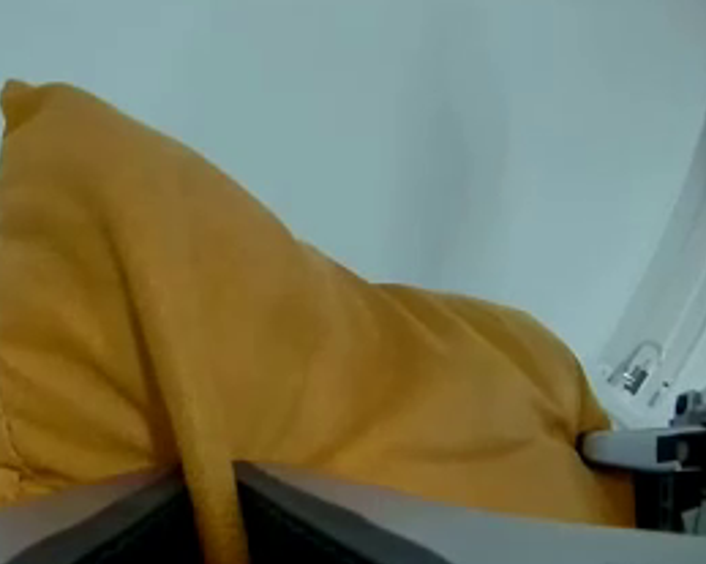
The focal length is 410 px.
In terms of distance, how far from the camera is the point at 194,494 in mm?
88

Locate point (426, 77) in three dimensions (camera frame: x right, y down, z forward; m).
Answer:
(0.126, -0.309, 0.618)

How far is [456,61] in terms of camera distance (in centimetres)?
63.9

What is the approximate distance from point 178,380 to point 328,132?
51.9cm

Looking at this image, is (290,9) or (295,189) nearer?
(290,9)

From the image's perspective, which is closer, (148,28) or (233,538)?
(233,538)

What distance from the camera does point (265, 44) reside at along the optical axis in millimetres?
455

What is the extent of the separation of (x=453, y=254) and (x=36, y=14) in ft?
2.488

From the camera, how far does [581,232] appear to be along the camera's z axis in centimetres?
102.6

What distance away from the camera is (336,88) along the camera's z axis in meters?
0.537

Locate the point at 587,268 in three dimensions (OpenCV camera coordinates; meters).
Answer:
(0.583, -0.029, 1.034)

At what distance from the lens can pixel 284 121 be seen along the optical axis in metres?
0.512

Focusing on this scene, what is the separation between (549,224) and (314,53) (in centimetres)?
66.3

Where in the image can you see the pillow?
[233, 336]

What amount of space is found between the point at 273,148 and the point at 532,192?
579mm

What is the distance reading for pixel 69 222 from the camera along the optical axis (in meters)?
0.087

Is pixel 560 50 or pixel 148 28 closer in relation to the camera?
pixel 148 28

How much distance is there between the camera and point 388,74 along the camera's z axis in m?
0.578
